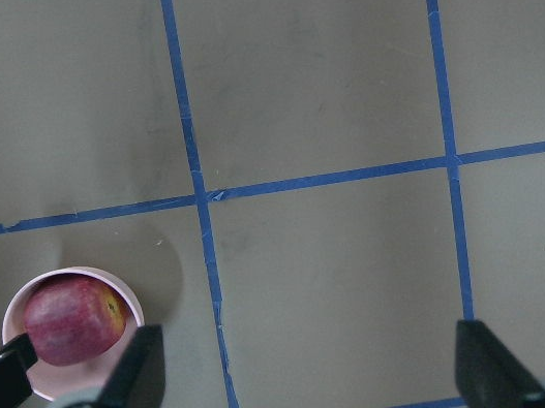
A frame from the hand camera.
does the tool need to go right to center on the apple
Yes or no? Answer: no
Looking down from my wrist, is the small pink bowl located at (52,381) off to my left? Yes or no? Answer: yes
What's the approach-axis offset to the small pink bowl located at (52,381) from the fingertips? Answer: roughly 9.7 inches
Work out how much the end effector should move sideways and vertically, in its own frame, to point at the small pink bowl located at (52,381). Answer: left 8.2 inches; down 6.5 inches
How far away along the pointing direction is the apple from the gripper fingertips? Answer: roughly 8.8 inches
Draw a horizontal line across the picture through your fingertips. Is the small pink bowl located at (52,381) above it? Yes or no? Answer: no
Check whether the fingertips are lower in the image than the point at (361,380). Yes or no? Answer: no
